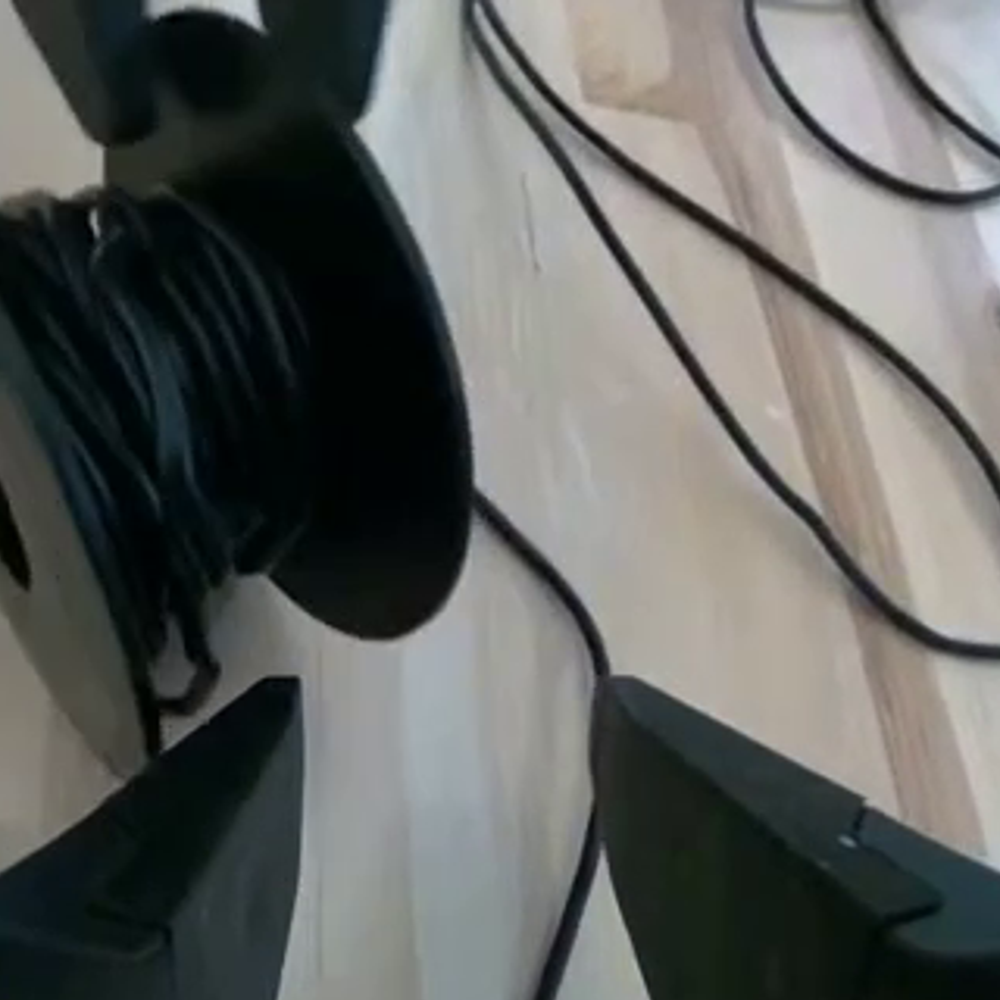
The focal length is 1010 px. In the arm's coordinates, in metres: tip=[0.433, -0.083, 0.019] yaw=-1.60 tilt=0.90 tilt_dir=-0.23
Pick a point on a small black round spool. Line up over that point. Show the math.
Small black round spool: pixel (251, 145)
Going straight down, the gripper lands at: (400, 779)
Offset right in the image ~ -0.030 m
Offset up in the image ~ 0.035 m
Image right, in the arm's axes = (cos(yaw), sin(yaw)) = (cos(-1.60), sin(-1.60)) = (-0.029, -1.000)
Image up, in the arm's axes = (-sin(yaw), cos(yaw)) = (1.000, -0.029)
Move = offset right * image right + offset up * image up = -0.030 * (-0.029, -1.000) + 0.035 * (1.000, -0.029) = (0.036, 0.029) m
Goal = tip + move = (0.433, -0.083) + (0.036, 0.029) = (0.469, -0.054) m
Length of the move = sqrt(0.036**2 + 0.029**2) = 0.046 m
Lined up before moving (within 0.02 m)? 0.046 >= 0.02, so no
